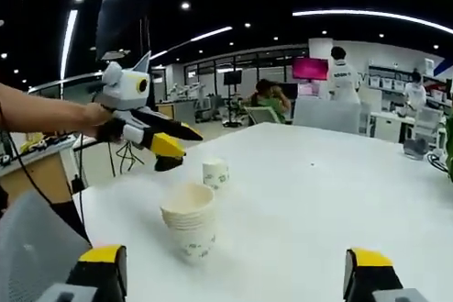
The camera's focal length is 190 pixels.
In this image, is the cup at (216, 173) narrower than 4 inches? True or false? True.
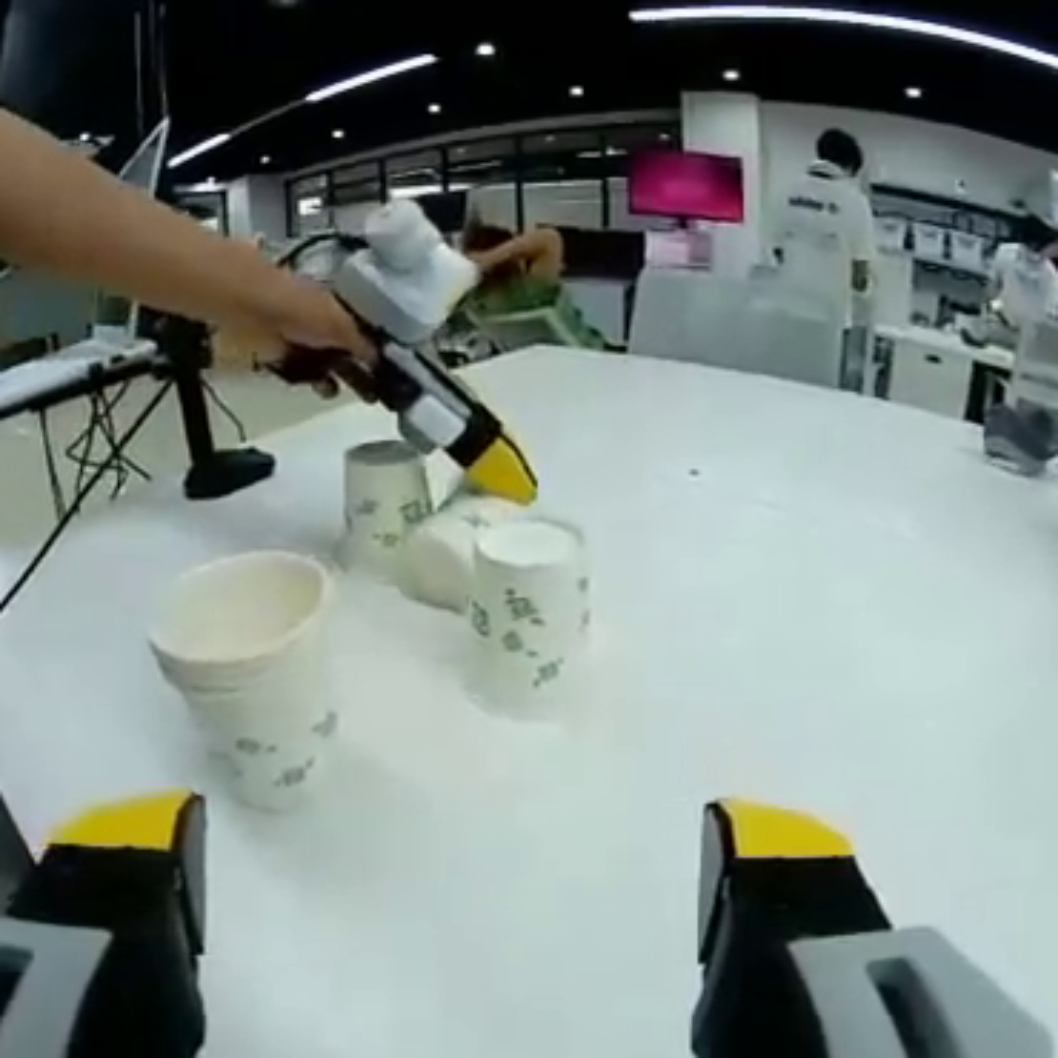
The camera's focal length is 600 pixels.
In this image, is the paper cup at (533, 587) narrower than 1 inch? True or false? False.
